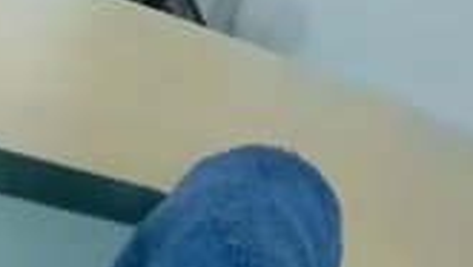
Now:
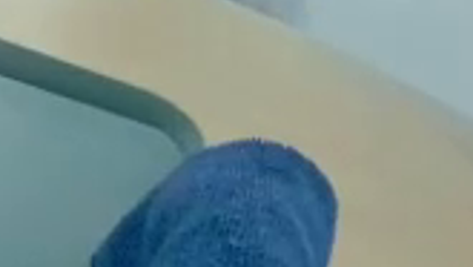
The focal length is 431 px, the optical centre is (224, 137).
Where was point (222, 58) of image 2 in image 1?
[234, 114]
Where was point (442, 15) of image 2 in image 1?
[454, 33]
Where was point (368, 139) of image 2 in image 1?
[405, 193]
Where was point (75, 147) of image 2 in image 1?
out of view
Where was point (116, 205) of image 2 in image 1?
out of view
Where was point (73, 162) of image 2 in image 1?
out of view
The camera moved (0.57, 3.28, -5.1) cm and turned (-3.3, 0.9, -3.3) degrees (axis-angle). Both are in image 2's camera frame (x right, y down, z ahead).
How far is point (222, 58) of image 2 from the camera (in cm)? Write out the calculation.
Match in image 1: (234, 114)
Lens distortion: small
Corrected for the turn = (234, 114) rotated by (3.3, -0.9, 3.3) degrees = (229, 89)
Shift in y = 89 - 58 = 31 px
Pixels from centre = 89 - 137 = -48 px
Depth = (focal length * move down - pixels from centre * move ahead) / shift = (431 * 3.28 - (-48) * (-5.1)) / 31 = (1413.68 - 244.8) / 31 = 1168.88 / 31 = 37.7 cm
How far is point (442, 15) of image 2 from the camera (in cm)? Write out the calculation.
Match in image 1: (454, 33)
Lens distortion: too large to triangulate
Depth by eye: about 107.1 cm
